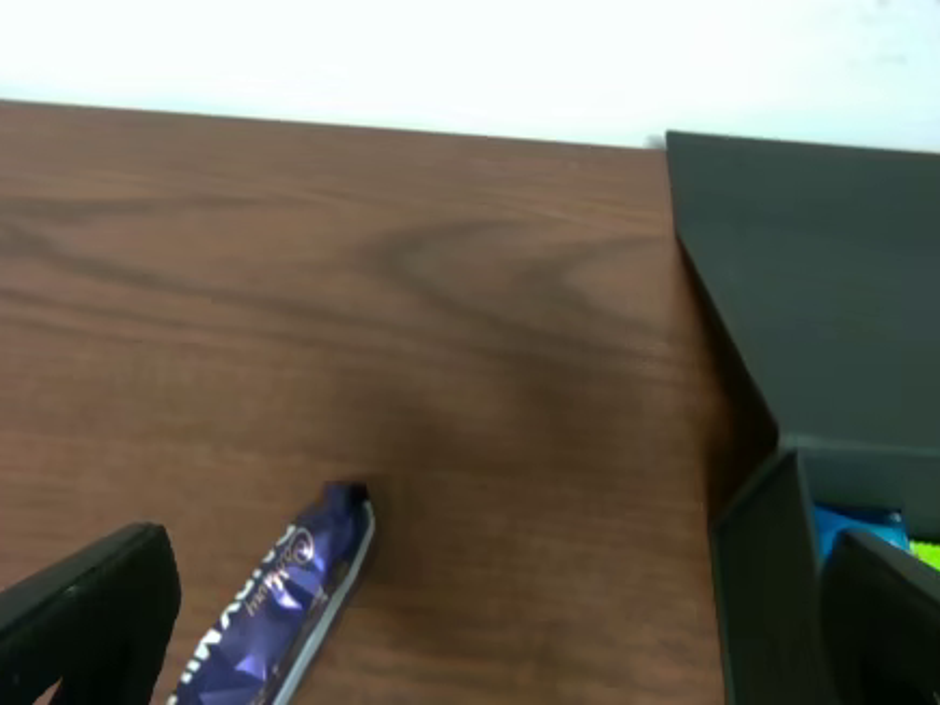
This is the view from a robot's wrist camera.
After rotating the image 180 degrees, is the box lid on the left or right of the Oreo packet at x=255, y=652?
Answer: Left.
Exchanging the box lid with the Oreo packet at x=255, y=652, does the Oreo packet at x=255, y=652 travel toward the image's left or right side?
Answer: Right.
